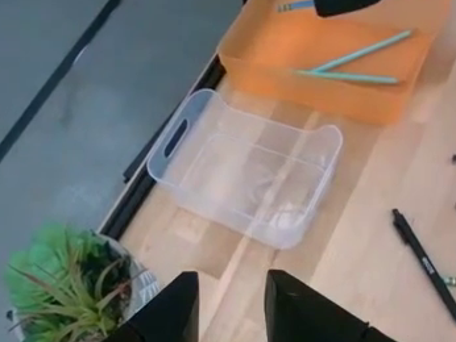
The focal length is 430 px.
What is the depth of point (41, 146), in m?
1.817
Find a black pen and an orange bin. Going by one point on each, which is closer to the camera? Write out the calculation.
Black pen: at (401, 222), depth ≈ 47.9 cm
Orange bin: at (277, 42), depth ≈ 64.7 cm
Comparison: 47.9 < 64.7
Answer: black pen
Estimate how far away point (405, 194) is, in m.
0.501
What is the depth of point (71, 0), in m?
2.202
